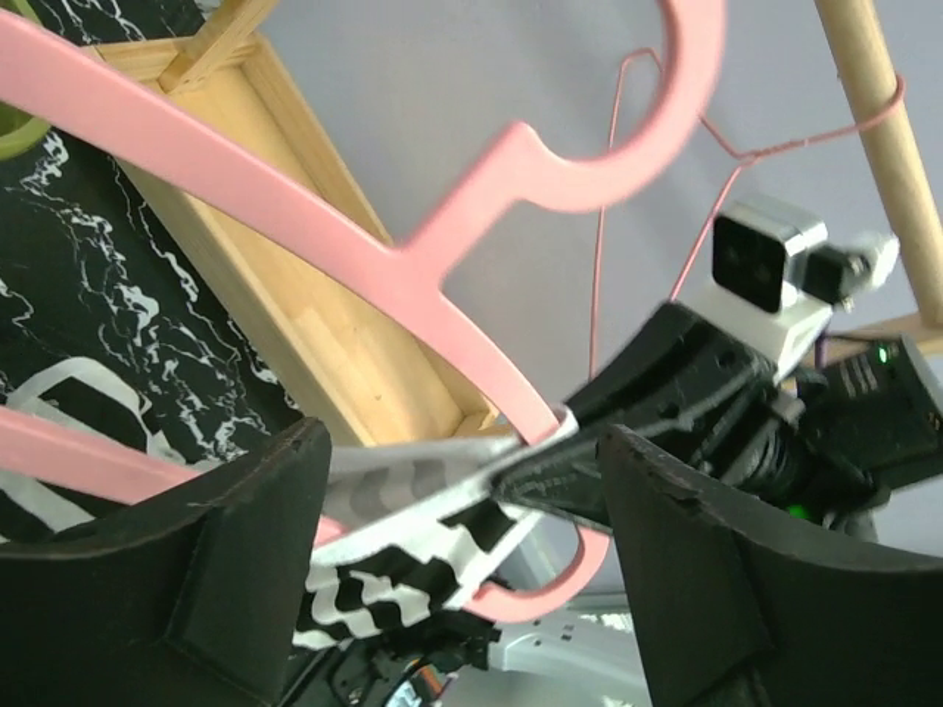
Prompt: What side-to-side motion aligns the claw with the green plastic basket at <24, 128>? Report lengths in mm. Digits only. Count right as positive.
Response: -256

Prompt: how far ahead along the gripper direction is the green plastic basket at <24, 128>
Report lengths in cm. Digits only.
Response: 22.7

